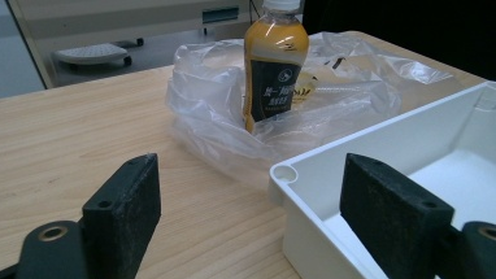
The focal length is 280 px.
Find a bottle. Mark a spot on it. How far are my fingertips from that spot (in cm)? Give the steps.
Where the fingertips would meet: pixel (245, 174), depth ~ 11.4 cm
Bottle: pixel (277, 38), depth ~ 23.6 cm
Ahead = object depth - fingertip depth = 23.6 - 11.4 = 12.2 cm
Right of the fingertips ~ 3.7 cm
Down from the fingertips ~ -10.6 cm
Straight-line distance = sqrt(ahead**2 + right**2 + down**2) = sqrt(12.2**2 + 3.7**2 + (-10.6)**2) = 16.6 cm
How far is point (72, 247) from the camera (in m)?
0.06
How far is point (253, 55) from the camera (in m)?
0.25
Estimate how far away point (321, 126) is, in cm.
21.3
